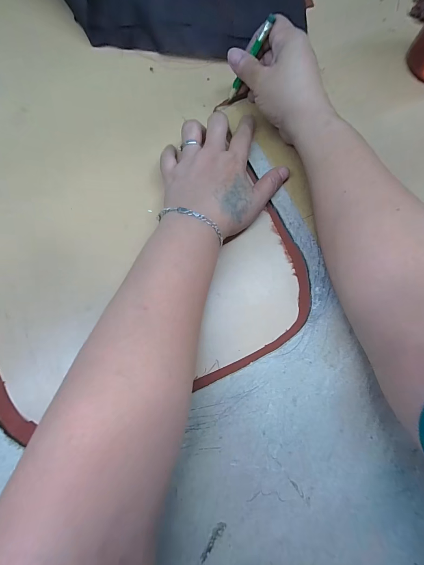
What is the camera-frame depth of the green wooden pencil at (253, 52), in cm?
26.7
